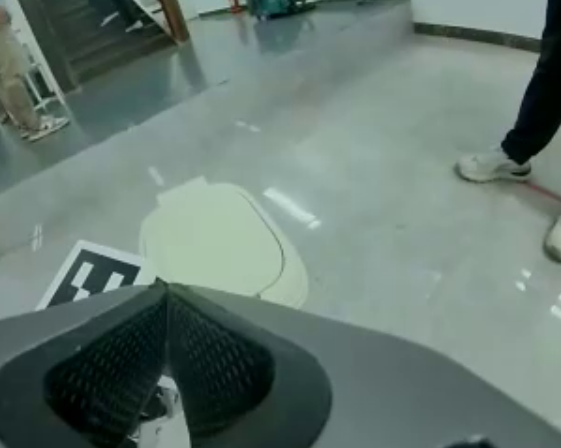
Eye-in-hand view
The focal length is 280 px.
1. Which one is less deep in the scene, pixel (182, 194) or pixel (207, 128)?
pixel (182, 194)
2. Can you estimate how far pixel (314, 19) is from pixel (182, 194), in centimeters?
205
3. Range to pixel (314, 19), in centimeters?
187
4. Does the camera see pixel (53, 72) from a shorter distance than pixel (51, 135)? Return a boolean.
False
